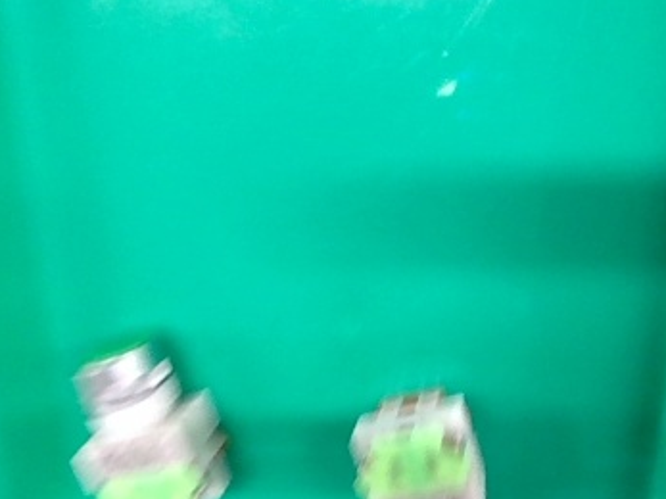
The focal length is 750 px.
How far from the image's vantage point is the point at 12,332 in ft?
0.842

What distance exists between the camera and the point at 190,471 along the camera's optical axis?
24.3 centimetres

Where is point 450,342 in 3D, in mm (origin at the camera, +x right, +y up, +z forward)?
(39, -31, 246)

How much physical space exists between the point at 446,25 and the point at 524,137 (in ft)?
0.131

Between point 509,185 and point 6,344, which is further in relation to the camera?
point 6,344

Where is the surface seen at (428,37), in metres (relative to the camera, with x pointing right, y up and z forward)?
(0.028, 0.062, 0.224)

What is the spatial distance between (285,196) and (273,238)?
0.015 metres

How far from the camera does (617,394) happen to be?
9.45 inches

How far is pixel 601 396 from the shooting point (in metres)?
0.241

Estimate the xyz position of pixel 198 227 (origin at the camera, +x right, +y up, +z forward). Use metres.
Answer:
(-0.044, 0.007, 0.252)

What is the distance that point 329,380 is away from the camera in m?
0.258

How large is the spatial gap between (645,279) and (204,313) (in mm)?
147

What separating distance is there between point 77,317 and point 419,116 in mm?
138

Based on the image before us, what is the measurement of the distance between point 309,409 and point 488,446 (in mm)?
64

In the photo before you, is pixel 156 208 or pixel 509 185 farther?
pixel 156 208

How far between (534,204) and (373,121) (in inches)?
2.20

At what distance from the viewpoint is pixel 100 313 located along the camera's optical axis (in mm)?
266

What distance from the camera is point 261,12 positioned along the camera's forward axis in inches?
9.10

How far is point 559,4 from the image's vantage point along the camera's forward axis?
8.47 inches

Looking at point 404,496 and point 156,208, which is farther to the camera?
point 156,208

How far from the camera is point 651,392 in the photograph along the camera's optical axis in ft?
0.777
